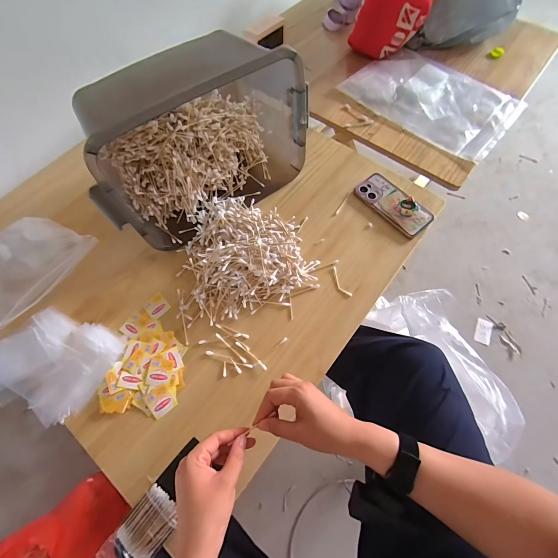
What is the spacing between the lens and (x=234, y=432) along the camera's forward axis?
1.239 feet

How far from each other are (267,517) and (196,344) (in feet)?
2.148

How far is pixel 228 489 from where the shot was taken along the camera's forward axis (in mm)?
321

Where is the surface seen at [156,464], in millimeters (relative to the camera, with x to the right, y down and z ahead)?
(-188, 284, 444)

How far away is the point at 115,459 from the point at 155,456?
2.48 inches

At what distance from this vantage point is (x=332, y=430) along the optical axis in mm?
340

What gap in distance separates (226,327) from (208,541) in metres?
0.289

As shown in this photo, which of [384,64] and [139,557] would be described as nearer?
[139,557]

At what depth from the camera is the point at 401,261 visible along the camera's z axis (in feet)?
1.839

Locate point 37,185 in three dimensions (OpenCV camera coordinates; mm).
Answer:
(-568, -220, 685)

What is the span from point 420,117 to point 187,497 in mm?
899

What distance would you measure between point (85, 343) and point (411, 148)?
795mm

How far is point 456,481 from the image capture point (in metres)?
0.298

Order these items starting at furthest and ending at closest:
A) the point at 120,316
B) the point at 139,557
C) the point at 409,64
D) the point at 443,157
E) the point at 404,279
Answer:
the point at 404,279
the point at 409,64
the point at 443,157
the point at 120,316
the point at 139,557

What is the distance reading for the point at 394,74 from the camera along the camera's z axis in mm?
792

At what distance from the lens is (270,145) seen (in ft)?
2.147

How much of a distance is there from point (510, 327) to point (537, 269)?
13.12 inches

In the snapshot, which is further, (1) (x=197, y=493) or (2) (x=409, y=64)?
(2) (x=409, y=64)

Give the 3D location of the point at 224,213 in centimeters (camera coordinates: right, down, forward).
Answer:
(-10.6, -12.8, 56.6)

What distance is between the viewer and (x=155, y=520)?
0.409 meters

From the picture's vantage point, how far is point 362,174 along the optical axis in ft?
2.166

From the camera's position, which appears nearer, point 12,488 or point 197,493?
point 197,493

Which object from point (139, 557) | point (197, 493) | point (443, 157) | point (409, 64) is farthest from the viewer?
point (409, 64)
